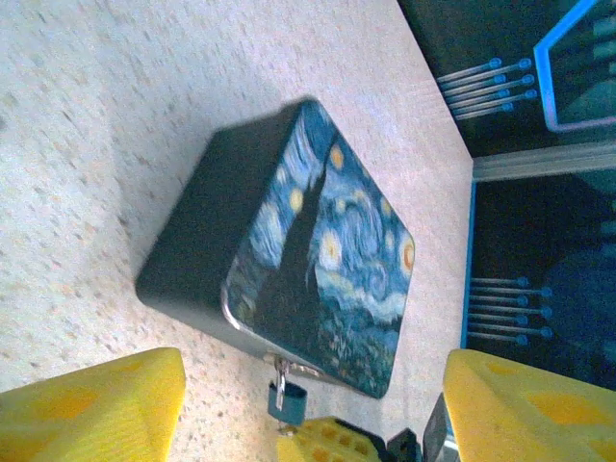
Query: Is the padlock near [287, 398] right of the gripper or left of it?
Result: Left
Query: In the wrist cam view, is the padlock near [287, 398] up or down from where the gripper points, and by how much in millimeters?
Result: Down 124 millimetres
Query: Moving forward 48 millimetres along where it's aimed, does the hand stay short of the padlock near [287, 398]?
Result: Yes
